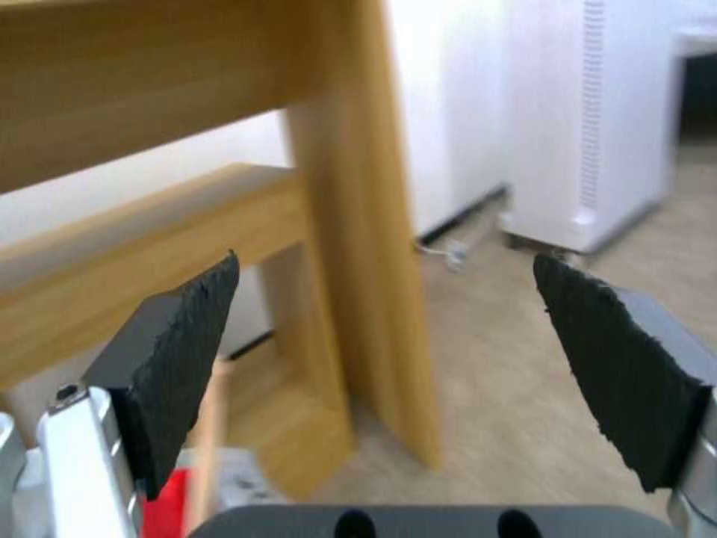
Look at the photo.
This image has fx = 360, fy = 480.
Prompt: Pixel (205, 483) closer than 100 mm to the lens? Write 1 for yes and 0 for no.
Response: 0

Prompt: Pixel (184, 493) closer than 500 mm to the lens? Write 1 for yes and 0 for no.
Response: 1

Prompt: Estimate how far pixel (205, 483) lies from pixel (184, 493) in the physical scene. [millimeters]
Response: 18 mm

